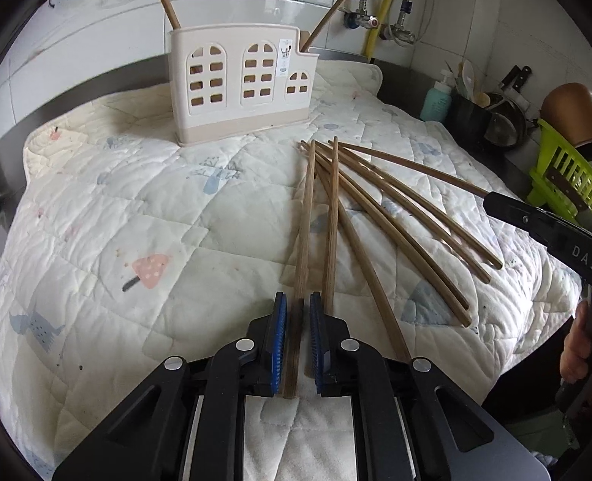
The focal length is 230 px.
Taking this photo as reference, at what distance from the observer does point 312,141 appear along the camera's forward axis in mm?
253

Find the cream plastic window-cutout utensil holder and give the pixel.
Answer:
[241,86]

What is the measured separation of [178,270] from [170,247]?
2.1cm

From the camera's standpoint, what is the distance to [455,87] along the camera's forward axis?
381mm

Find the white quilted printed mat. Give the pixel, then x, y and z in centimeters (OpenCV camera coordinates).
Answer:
(146, 208), at (-12.5, -2.7, 16.6)

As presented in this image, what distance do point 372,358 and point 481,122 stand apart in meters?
0.60

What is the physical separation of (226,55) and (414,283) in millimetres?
277

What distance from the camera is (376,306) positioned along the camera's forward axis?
0.436 ft

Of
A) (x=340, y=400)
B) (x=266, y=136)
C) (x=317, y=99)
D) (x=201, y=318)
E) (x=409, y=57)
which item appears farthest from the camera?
(x=409, y=57)

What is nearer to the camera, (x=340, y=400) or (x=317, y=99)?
(x=340, y=400)

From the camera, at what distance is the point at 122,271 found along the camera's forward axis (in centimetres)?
12.5

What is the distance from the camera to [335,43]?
38.2 cm

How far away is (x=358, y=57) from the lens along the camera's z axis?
406mm

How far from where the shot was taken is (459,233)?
18.5 centimetres

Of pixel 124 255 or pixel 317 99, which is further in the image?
pixel 317 99

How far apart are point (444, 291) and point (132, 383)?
0.20 metres

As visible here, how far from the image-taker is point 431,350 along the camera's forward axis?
0.11 metres

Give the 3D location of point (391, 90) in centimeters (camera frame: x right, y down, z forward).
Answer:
(26.4, -42.2, 51.8)

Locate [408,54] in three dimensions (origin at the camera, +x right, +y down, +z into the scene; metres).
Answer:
(0.328, -0.549, 0.467)
